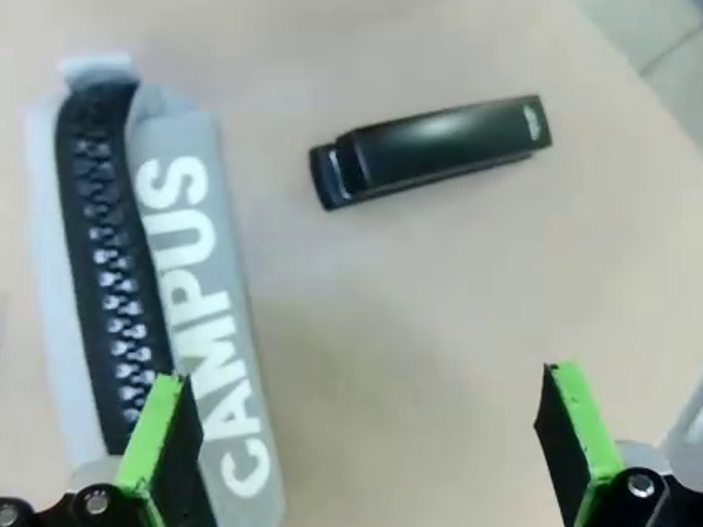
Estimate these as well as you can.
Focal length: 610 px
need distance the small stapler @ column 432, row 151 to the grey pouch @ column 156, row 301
Approx. 13.4 centimeters.
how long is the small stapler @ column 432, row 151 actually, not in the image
Approx. 12.0 centimeters.
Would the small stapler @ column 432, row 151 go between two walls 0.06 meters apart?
Yes.
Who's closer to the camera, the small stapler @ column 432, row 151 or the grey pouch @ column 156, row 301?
The grey pouch.
